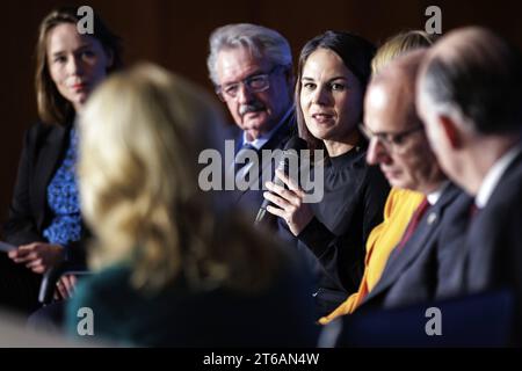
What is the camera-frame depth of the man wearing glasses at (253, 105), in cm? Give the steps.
Edge pixels: (244, 23), (254, 214)
Actual size across the line of sight ≈ 38.7 cm
Size in the image = √((254 − 244)² + (214 − 23)²) = 191 px
Focal length ≈ 3440 px
Depth = focal length × actual size ÷ size in the image = 3440 × 38.7 ÷ 191 = 697.0 cm
